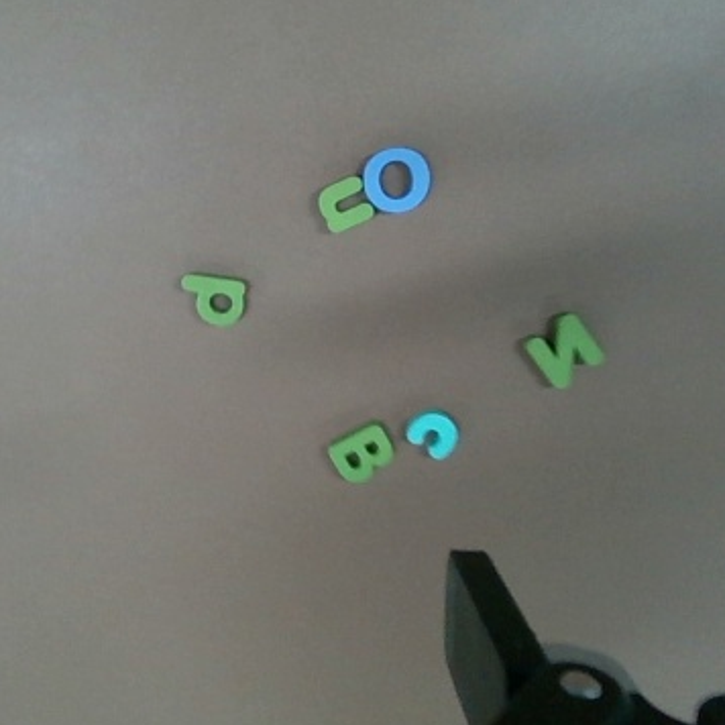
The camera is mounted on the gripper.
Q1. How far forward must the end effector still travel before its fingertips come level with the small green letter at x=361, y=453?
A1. 25.1 centimeters or so.

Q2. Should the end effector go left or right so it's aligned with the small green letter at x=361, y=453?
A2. For the small green letter at x=361, y=453, it's right.

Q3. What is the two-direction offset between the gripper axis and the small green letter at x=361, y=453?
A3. Shift 6.1 centimeters right and 4.7 centimeters down.

